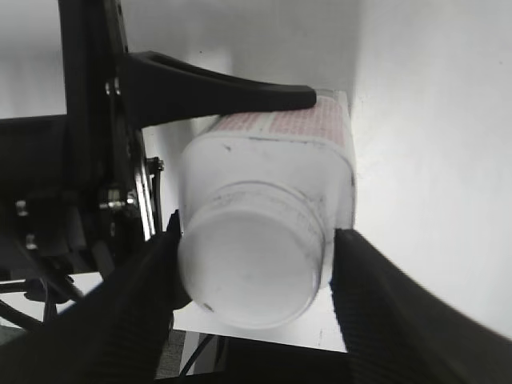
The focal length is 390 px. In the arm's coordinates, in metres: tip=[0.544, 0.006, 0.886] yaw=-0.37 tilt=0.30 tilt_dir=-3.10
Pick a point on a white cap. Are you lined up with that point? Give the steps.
White cap: at (252, 276)
Going straight down, the gripper lands at: (254, 259)
Offset right in the image ≈ 0.005 m
Offset up in the image ≈ 0.015 m (measured in the arm's xy plane; from this camera angle, the point appears below the landing spot)
Image right, in the arm's axes = (cos(yaw), sin(yaw)) = (cos(-0.37), sin(-0.37)) = (0.932, -0.362)
Image up, in the arm's axes = (-sin(yaw), cos(yaw)) = (0.362, 0.932)
Move = offset right · image right + offset up · image up = 0.005 · (0.932, -0.362) + 0.015 · (0.362, 0.932) = (0.010, 0.012) m
Goal = tip + move = (0.544, 0.006) + (0.010, 0.012) = (0.554, 0.018) m
Distance to move = √(0.010² + 0.012²) = 0.016 m
Lined up (within 0.02 m)? 0.016 < 0.02, so yes
